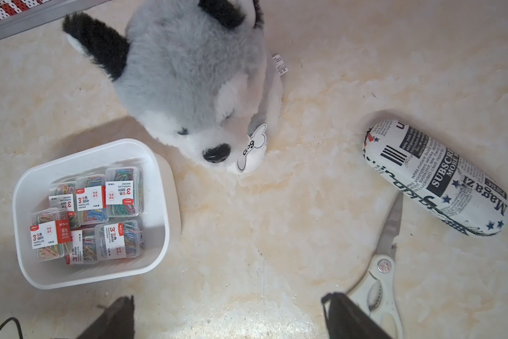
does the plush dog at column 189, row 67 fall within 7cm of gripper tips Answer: No.
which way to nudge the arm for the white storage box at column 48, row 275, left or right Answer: It's left for the white storage box at column 48, row 275.
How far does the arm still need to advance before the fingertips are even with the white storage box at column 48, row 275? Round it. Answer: The white storage box at column 48, row 275: 19cm.
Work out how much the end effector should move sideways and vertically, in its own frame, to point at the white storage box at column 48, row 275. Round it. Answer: It's 27cm to the left and 19cm down in the gripper's frame.
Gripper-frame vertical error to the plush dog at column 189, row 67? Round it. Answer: For the arm to point straight at the plush dog at column 189, row 67, its up/down shift in gripper coordinates is 8cm up.
